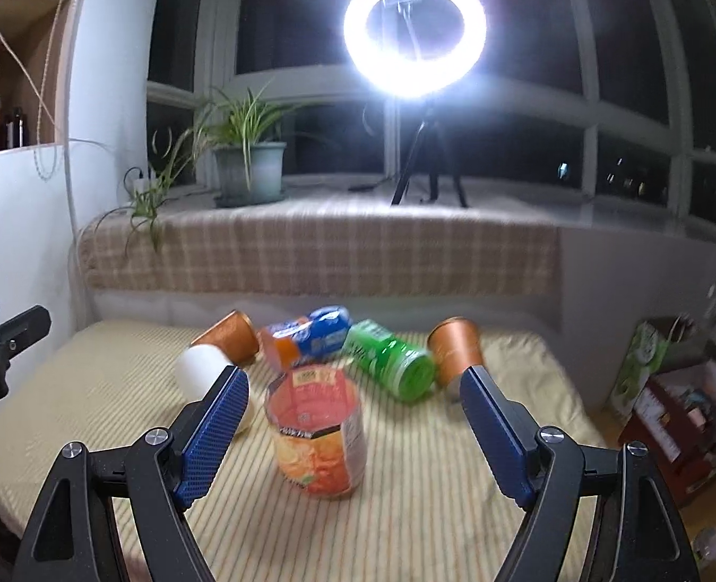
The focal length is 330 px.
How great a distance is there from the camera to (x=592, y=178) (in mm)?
1093

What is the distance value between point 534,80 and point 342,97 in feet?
2.66

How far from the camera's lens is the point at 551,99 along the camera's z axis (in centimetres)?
100.1

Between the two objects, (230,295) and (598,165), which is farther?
(598,165)

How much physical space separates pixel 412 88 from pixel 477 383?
0.54 m

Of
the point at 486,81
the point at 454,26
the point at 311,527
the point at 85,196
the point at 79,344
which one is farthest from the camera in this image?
the point at 486,81

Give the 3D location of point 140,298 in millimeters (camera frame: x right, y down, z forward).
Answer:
(-438, 17, 554)

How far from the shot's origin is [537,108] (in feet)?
3.36

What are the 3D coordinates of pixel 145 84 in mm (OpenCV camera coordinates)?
(-596, -573, 631)

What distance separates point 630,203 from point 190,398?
5.889 feet

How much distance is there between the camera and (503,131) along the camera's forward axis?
3.626 feet

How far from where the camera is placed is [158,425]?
311mm

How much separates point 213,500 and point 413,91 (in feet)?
2.08

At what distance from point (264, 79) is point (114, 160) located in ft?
2.28

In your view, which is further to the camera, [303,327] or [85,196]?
[85,196]

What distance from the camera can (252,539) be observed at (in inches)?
7.96

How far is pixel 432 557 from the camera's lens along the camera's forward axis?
0.19m

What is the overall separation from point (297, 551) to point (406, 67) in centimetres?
66.5

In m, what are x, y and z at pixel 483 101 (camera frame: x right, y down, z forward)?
(0.490, -0.728, 1.043)

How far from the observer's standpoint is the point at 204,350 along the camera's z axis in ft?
1.13

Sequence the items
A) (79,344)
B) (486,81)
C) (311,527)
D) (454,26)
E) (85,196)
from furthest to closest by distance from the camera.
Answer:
(486,81) → (85,196) → (79,344) → (454,26) → (311,527)

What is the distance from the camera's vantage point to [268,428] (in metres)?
0.33

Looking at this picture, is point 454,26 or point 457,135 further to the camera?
point 457,135
